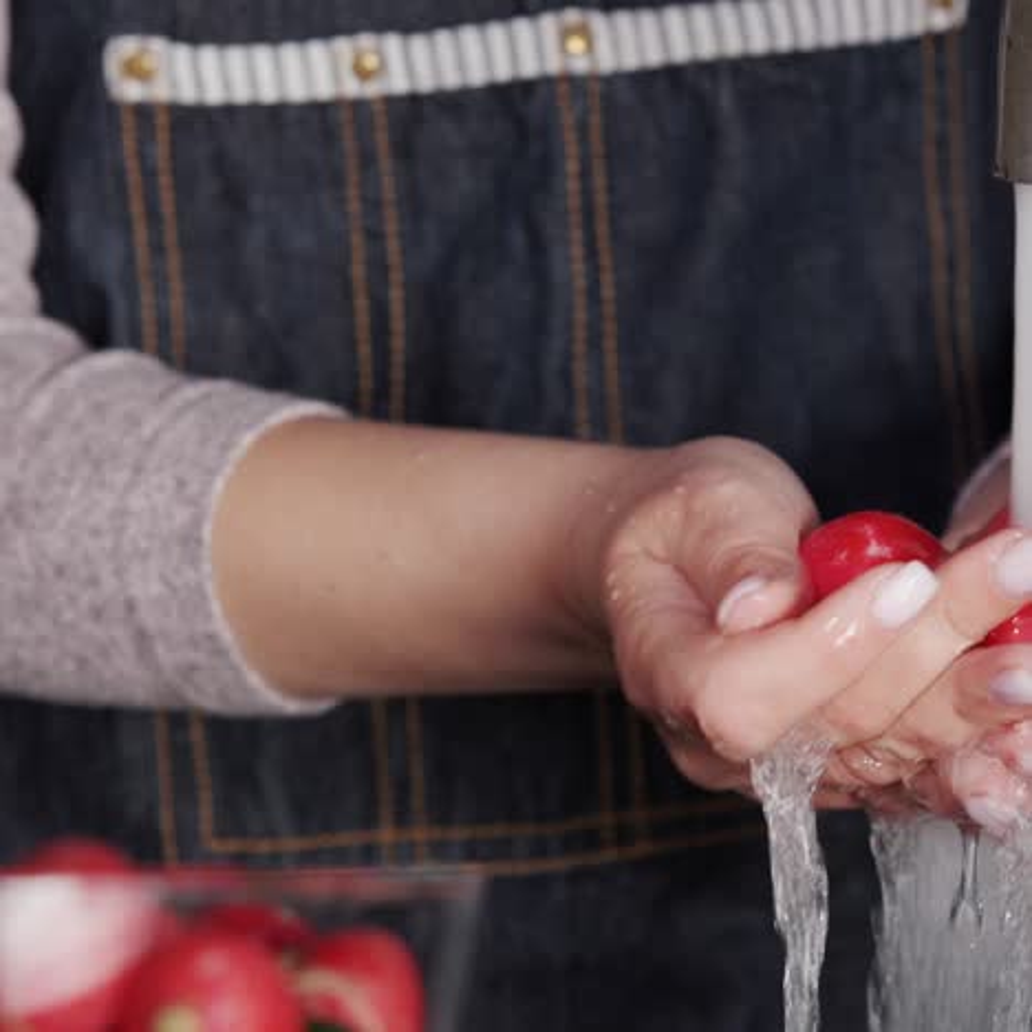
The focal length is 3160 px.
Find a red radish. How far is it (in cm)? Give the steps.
Location: (865, 547)
Edge pixels: (803, 561), (933, 536)
Apparent size = √((933 - 803)² + (561 - 536)²) = 132 px
True size ≈ 2.8 cm
Distance = focal length · true size / apparent size = 3160 · 2.8 / 132 = 67.0 cm
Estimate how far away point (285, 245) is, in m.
0.871
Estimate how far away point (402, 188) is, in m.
0.870
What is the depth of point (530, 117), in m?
0.867
